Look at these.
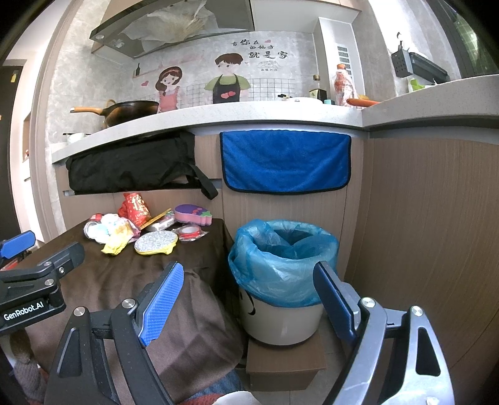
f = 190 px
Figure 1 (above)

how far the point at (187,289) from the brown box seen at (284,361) 32.7 cm
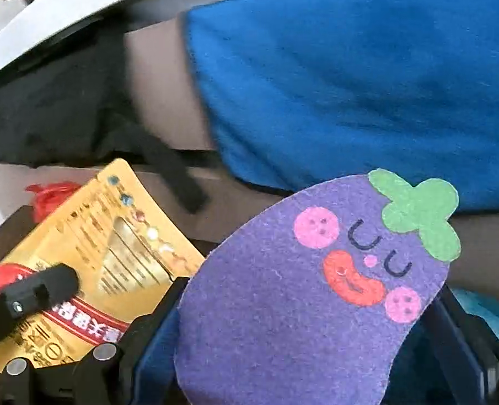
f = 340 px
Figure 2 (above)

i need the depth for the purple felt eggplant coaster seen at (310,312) 9.0 cm
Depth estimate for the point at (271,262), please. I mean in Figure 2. 9.9 cm
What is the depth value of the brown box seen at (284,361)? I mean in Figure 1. 36.8 cm
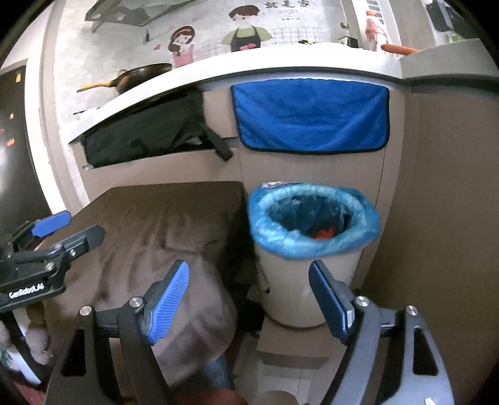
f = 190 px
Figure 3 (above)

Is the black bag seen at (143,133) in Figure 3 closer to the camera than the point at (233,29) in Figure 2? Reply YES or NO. NO
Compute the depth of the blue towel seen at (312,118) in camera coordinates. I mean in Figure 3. 36.1 cm
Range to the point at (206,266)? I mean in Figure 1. 36.8 cm
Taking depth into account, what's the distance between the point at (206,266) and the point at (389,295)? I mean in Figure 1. 41.1 cm
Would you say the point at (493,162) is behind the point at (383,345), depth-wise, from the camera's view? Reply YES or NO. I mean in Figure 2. YES
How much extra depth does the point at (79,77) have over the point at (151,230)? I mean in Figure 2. 14.7 cm
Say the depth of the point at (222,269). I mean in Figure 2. 10.2 cm
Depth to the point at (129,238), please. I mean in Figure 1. 39.0 cm
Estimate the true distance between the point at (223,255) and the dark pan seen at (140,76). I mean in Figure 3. 84.8 cm
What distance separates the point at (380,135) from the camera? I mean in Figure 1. 38.2 cm
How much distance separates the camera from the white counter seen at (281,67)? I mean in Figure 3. 31.1 cm
